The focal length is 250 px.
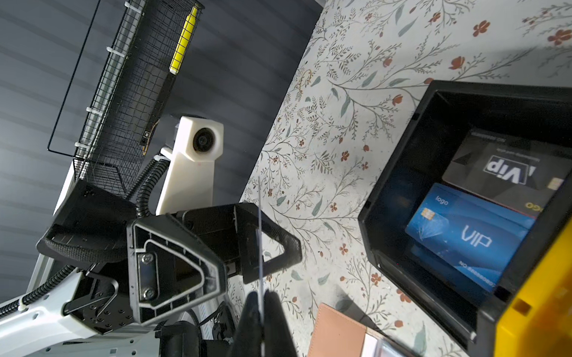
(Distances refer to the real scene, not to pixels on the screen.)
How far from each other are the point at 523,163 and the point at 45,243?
0.406 metres

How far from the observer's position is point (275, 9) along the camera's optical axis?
61.3cm

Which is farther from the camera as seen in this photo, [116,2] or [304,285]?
[116,2]

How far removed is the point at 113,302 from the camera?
0.808 ft

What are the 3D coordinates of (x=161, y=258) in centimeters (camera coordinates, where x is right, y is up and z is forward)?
(-8.2, -4.9, 16.1)

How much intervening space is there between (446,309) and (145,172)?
0.269 meters

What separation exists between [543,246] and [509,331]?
1.93 inches

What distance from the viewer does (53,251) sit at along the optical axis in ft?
0.680

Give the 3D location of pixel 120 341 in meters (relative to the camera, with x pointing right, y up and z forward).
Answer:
(-0.260, -0.239, 0.382)

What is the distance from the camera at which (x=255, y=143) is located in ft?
2.304

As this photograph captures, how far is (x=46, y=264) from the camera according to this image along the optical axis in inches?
21.40

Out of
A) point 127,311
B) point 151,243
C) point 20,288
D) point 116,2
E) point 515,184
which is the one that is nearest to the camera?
point 151,243

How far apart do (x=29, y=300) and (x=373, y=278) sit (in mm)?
392

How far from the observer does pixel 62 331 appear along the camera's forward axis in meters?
0.252

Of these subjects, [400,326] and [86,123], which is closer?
[400,326]

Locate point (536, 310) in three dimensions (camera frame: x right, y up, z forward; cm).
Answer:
(13.4, -6.6, 15.2)

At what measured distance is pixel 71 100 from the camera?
474mm

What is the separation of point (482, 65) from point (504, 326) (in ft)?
0.815

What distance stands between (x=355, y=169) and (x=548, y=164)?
20.1 cm

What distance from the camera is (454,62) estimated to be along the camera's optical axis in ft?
1.021

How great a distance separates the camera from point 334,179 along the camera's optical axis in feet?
1.361

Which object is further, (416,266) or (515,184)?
(416,266)

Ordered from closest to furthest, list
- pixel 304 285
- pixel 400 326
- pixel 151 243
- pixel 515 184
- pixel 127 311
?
pixel 151 243 → pixel 515 184 → pixel 127 311 → pixel 400 326 → pixel 304 285
